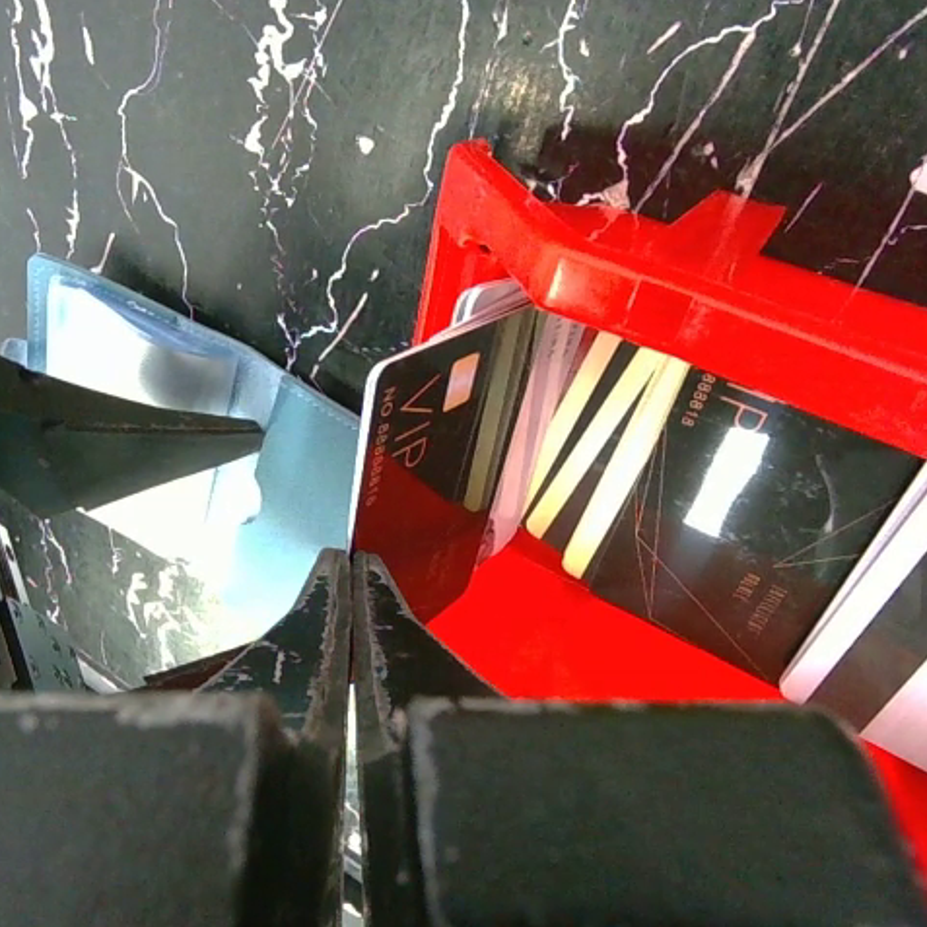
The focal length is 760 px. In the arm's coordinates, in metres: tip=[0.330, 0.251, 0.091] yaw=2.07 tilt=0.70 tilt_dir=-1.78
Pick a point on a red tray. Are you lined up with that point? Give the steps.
Red tray: at (875, 364)
Spot straight below the gripper: (395, 534)
Error right in the image ≈ 0.074 m
Error up in the image ≈ 0.053 m
Image right, in the arm's axes = (cos(yaw), sin(yaw)) = (cos(2.07), sin(2.07)) = (-0.479, 0.878)
Image up, in the arm's axes = (-sin(yaw), cos(yaw)) = (-0.878, -0.479)
Move = error right * image right + error up * image up = 0.074 * (-0.479, 0.878) + 0.053 * (-0.878, -0.479) = (-0.082, 0.040) m
New position = tip + move = (0.330, 0.251) + (-0.082, 0.040) = (0.248, 0.291) m
Distance to move = sqrt((-0.082)^2 + 0.040^2) = 0.091 m
Lined up (within 0.02 m)? 0.091 >= 0.02, so no
